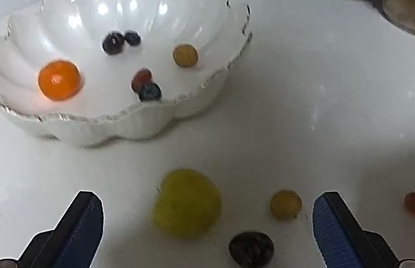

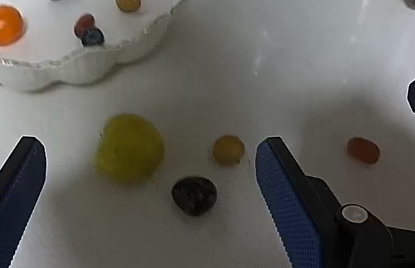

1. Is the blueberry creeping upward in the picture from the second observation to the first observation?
No.
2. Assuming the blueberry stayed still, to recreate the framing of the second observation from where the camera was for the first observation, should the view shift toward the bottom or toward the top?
Toward the bottom.
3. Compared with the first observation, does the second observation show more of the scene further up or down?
Down.
